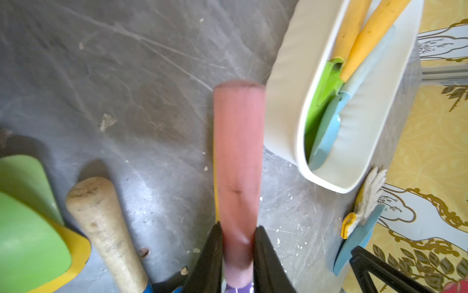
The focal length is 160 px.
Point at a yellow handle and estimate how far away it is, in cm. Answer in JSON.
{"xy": [364, 45], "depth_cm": 18.7}
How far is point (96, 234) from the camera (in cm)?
9.9
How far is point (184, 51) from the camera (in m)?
0.12
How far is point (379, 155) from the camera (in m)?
0.44
